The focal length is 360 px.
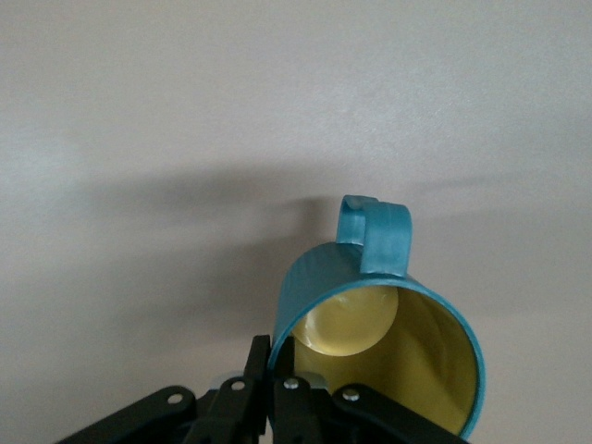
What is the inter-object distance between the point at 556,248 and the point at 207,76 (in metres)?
0.285

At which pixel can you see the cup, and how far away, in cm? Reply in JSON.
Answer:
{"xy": [370, 315], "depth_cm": 20.7}

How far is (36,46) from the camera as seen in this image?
244 millimetres

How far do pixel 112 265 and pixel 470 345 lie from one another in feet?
0.829

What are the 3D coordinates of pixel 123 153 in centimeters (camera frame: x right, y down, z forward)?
(-12.7, -5.1, 25.8)

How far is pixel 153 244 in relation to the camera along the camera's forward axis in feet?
0.892

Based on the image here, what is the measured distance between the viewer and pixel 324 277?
140mm

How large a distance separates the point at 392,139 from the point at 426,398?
0.549 feet

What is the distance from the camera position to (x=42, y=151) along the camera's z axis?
259 millimetres

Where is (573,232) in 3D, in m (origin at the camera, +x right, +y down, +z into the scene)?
(0.206, 0.007, 0.265)

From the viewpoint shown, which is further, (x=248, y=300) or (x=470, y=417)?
(x=248, y=300)

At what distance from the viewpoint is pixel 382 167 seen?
258 millimetres

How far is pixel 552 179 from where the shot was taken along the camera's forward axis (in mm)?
257

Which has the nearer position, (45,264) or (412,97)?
(412,97)

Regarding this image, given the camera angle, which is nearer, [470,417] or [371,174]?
[470,417]

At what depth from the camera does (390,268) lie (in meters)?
0.128

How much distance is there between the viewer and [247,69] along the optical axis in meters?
0.245

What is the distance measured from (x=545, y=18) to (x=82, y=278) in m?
0.381
